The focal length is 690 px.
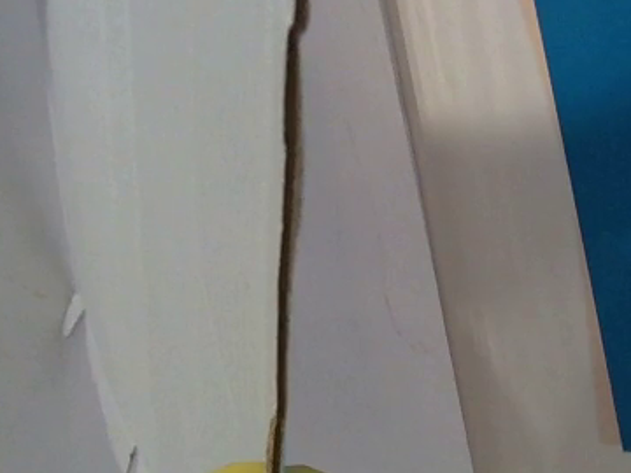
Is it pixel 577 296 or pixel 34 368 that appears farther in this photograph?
pixel 577 296

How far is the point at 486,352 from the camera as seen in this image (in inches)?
24.32

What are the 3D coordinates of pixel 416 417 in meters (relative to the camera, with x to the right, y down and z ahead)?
(0.083, 0.151, 0.576)

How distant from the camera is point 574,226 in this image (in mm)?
552

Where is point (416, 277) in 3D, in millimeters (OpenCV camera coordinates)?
(87, 36, 606)

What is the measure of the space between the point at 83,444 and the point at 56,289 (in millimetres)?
91

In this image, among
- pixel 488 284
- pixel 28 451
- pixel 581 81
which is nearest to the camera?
pixel 28 451

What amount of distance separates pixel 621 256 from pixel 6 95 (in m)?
0.44

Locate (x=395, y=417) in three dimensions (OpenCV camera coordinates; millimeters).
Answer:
(64, 147, 561)

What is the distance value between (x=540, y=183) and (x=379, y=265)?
0.14m

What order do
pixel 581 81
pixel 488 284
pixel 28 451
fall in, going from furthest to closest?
1. pixel 488 284
2. pixel 581 81
3. pixel 28 451

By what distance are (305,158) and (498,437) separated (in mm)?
301

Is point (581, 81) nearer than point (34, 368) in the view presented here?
No

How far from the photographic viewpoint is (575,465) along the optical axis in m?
0.56

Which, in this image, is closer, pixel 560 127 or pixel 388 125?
pixel 560 127

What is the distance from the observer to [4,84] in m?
0.40

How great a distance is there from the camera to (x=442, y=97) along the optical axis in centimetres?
63.3

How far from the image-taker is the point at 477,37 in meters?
0.60

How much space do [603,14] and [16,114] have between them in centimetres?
41.8

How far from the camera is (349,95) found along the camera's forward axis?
0.59m

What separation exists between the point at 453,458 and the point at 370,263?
18.6 centimetres

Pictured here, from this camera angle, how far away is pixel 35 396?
0.38m

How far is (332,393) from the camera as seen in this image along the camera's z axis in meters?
0.52
